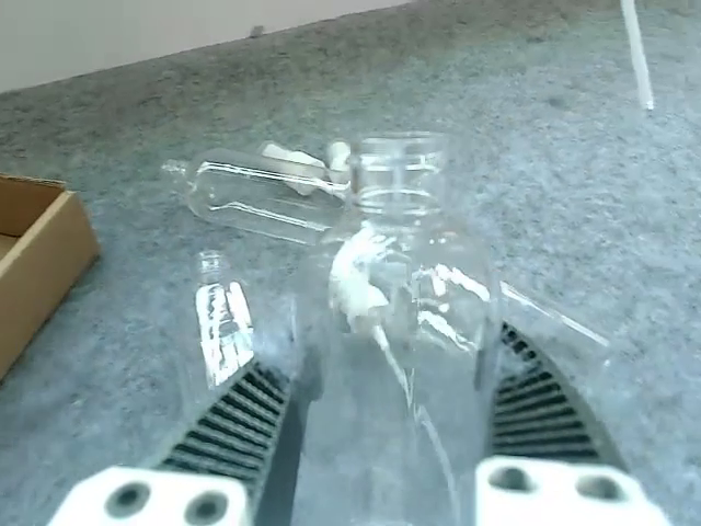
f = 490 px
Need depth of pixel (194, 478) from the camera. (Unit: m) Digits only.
0.078
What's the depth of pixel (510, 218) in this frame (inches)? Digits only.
11.3
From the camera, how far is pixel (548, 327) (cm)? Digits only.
23.5
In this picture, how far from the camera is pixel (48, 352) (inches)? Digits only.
8.7
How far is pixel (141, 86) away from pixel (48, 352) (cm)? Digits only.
23.6
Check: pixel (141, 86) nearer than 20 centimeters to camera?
no
